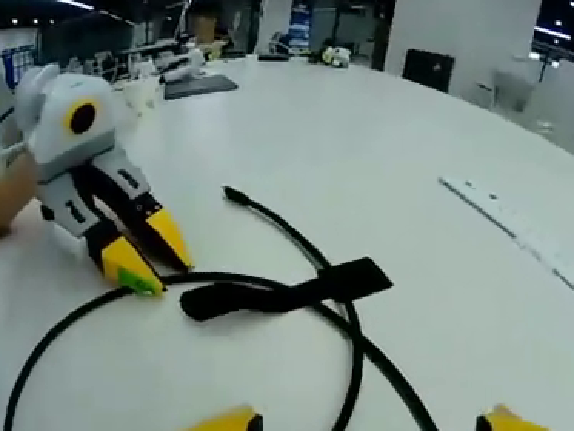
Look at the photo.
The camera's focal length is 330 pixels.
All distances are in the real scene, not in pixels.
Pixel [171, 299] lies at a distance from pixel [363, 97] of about 27.2 inches.
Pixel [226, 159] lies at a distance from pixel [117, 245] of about 8.9 inches.
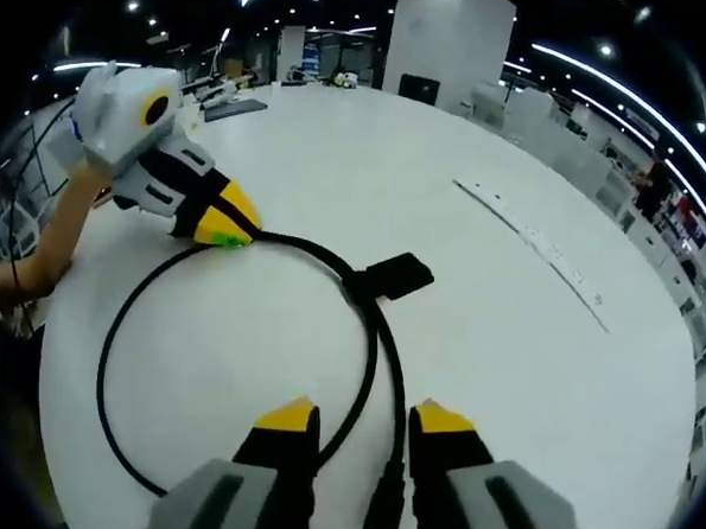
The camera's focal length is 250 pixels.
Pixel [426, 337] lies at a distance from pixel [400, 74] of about 130.9 inches.
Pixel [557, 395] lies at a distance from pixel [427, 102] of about 112.5 inches.
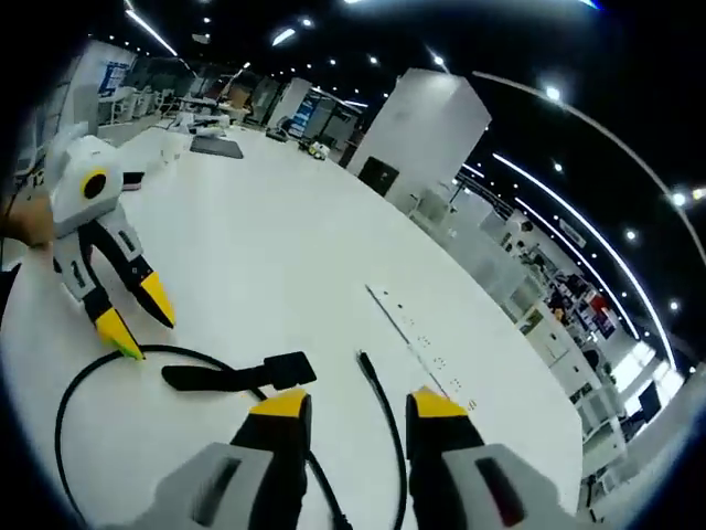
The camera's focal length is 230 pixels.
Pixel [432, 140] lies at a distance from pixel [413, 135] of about 10.2 inches.
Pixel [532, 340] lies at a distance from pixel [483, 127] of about 113.7 inches.
